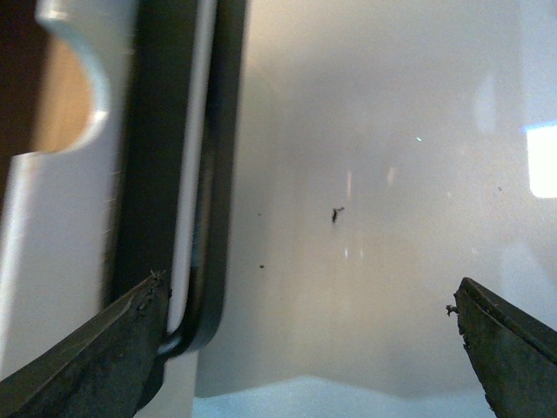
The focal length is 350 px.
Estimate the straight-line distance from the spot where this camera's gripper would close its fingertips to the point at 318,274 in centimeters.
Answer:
17.4

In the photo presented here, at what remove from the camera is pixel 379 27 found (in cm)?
28.8

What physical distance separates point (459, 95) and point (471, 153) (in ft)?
0.149

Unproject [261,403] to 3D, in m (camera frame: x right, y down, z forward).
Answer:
(-0.013, 0.150, 0.273)

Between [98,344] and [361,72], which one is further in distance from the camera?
[361,72]

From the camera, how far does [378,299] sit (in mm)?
248

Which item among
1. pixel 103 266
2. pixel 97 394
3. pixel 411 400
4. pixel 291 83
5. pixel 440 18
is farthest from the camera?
pixel 291 83

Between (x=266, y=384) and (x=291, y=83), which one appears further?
(x=291, y=83)

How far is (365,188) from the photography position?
0.876 feet

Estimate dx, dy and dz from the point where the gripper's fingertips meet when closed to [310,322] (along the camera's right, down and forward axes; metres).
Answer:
(0.016, 0.063, 0.166)

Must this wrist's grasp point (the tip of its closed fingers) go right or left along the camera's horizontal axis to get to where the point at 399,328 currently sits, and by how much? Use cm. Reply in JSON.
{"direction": "right", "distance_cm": 7.5}

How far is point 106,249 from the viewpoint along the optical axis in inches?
4.49

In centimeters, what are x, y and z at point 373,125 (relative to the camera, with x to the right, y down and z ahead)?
(7.6, -6.9, 27.4)

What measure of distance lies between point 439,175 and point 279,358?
0.601ft

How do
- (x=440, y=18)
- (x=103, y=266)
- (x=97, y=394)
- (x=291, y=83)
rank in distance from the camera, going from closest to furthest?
(x=97, y=394) → (x=103, y=266) → (x=440, y=18) → (x=291, y=83)

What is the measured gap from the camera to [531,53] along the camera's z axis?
0.762 feet

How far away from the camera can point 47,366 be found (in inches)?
2.58

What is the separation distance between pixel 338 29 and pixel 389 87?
79 mm

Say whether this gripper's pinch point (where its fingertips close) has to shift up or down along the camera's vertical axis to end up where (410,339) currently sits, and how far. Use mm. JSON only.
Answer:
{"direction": "down", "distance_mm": 63}

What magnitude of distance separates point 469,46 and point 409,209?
5.04 inches

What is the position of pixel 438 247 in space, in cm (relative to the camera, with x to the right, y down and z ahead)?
(10.9, 2.3, 23.6)

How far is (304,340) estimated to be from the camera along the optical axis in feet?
0.877

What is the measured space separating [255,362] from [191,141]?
0.219 meters

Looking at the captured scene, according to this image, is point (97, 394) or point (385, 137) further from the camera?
point (385, 137)

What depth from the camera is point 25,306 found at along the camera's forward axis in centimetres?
9.5

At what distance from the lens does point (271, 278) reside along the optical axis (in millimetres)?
289

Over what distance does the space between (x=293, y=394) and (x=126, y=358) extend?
216mm
